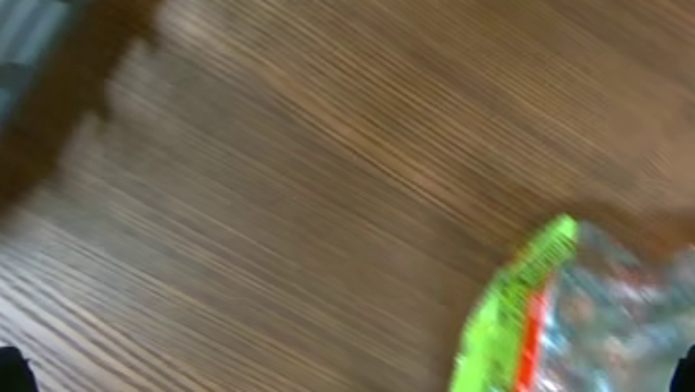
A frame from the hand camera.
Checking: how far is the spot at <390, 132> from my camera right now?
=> 27.9 centimetres
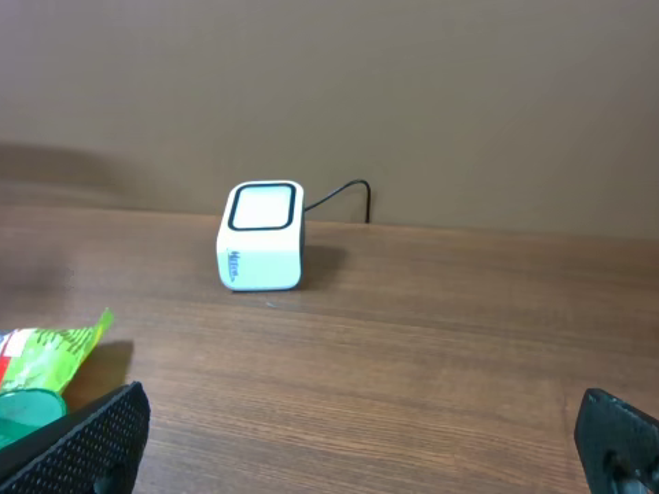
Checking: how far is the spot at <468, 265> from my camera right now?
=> 51.3 centimetres
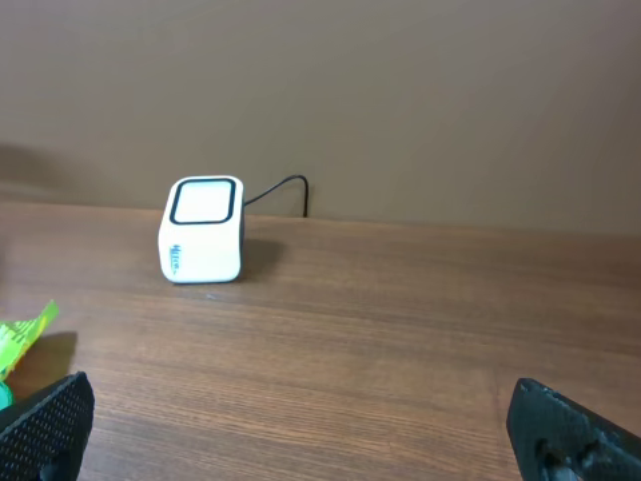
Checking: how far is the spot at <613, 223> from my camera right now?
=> 58.1 centimetres
